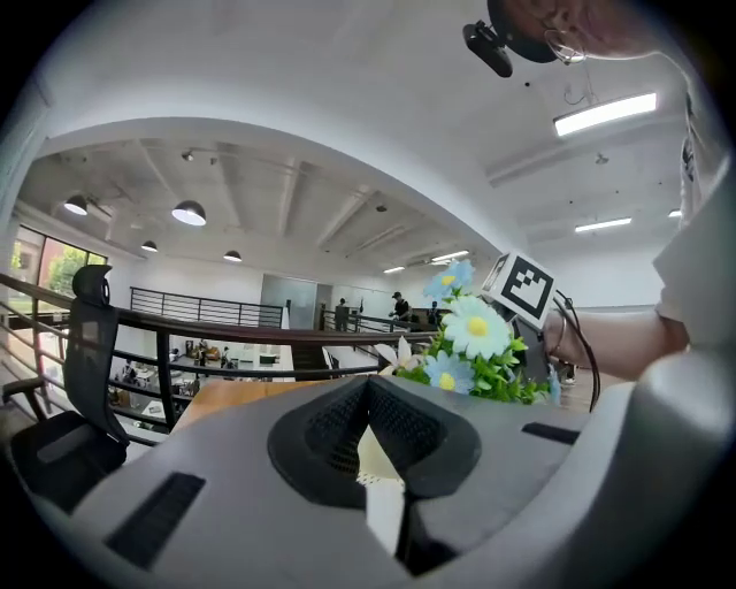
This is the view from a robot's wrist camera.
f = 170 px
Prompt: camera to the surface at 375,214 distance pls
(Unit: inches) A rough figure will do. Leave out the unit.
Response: 163

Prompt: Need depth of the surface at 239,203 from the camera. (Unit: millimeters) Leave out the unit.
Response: 3780

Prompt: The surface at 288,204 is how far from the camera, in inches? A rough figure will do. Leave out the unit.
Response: 155

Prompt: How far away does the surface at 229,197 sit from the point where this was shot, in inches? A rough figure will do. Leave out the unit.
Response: 135

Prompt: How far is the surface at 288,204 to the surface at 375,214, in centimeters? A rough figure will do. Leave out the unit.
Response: 225

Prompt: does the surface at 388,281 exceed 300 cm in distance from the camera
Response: yep

